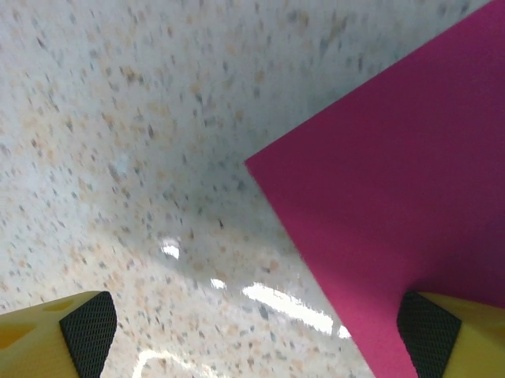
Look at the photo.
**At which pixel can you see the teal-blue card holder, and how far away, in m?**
No teal-blue card holder in view

